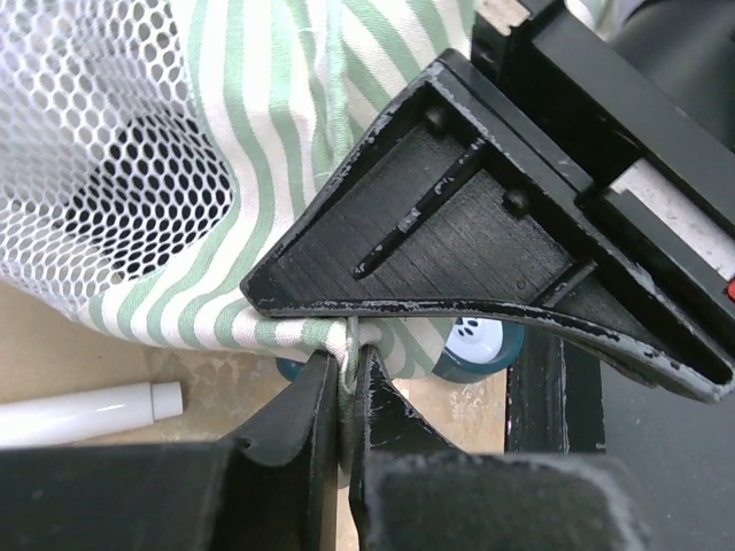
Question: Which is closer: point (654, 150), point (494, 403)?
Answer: Point (654, 150).

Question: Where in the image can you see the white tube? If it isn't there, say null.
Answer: (92, 410)

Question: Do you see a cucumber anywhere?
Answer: No.

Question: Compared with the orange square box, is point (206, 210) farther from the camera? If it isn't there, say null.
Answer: null

